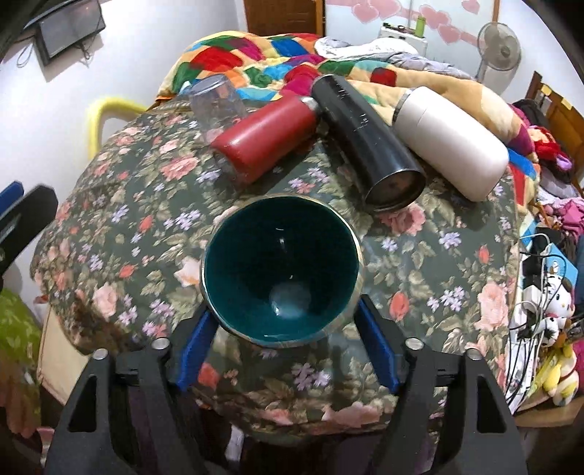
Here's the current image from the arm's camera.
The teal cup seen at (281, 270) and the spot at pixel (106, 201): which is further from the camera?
It would be the spot at pixel (106, 201).
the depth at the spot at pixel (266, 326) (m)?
Approximately 0.112 m.
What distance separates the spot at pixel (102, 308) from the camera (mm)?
182 mm, roughly.
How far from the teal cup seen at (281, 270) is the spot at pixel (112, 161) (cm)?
That's roughly 44.3 cm.
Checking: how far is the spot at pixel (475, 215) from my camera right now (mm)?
The camera is 190 mm from the spot at pixel (475, 215).
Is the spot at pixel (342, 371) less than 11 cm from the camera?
No.
